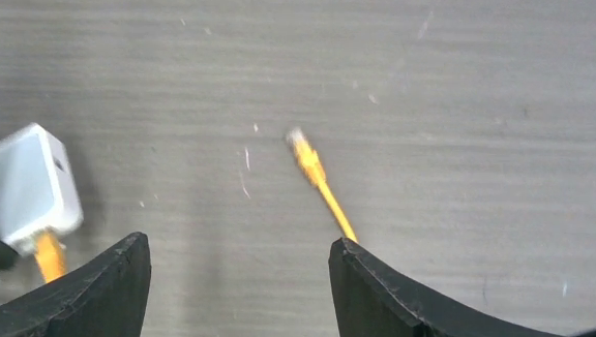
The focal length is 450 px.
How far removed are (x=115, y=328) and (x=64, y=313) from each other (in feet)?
0.09

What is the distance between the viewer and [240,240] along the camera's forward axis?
32.2cm

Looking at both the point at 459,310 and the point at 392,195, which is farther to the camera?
the point at 392,195

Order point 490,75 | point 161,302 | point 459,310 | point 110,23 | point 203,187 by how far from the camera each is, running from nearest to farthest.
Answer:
point 459,310
point 161,302
point 203,187
point 110,23
point 490,75

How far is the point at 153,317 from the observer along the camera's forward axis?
300mm

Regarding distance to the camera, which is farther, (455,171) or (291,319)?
(455,171)

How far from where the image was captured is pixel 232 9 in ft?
1.21

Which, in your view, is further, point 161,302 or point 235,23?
point 235,23

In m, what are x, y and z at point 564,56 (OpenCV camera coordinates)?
(0.215, -0.091, 0.394)

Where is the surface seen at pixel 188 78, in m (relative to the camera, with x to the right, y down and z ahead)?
(-0.087, -0.071, 0.349)

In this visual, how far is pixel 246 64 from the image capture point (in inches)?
14.09

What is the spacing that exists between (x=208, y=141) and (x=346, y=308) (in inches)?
9.40

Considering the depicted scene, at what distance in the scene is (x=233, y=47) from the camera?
36.1 cm

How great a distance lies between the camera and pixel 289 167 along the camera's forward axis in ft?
1.12

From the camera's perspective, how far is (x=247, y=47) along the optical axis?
362mm

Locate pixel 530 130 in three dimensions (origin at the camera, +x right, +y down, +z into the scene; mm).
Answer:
(180, -29, 373)

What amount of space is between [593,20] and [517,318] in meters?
0.26

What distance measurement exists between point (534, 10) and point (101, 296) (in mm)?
422

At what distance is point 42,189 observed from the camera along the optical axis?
0.836ft

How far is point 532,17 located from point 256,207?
281mm

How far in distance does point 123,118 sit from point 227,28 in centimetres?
11.1

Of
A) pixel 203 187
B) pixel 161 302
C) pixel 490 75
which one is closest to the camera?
pixel 161 302

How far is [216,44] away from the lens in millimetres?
359
